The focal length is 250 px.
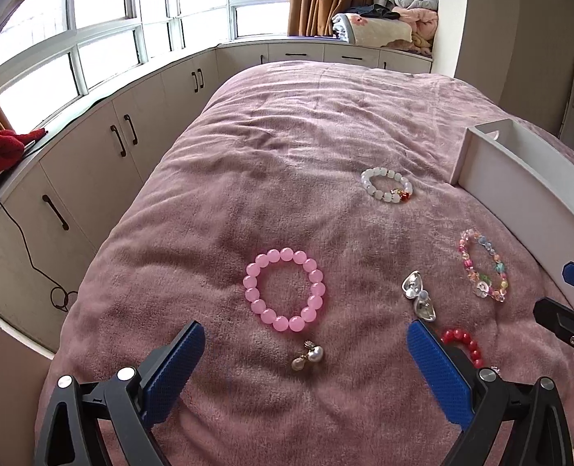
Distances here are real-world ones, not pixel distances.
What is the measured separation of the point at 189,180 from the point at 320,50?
1513 mm

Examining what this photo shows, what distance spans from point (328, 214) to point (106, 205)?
778 millimetres

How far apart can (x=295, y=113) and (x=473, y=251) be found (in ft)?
1.154

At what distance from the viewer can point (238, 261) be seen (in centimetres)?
21.9

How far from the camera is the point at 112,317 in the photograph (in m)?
0.171

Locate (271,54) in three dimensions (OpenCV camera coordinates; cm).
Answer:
(-12.0, -117.0, 132.8)

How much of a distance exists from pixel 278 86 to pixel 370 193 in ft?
1.326

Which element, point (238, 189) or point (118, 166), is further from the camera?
point (118, 166)

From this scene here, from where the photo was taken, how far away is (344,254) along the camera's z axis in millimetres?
220

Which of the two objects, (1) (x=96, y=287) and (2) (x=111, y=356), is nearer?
(2) (x=111, y=356)

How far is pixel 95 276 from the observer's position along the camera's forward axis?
214 mm

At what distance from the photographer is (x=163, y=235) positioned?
23.6cm

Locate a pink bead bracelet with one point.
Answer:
[284,291]

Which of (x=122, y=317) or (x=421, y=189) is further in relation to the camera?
(x=421, y=189)

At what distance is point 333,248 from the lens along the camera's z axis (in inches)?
8.85

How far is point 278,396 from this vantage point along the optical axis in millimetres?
147

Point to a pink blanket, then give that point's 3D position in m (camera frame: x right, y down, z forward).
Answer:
(260,154), at (-0.035, -0.101, 0.310)

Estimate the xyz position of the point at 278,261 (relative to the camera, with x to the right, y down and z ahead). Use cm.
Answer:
(-0.8, 2.5, 22.0)

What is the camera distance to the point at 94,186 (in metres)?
0.608
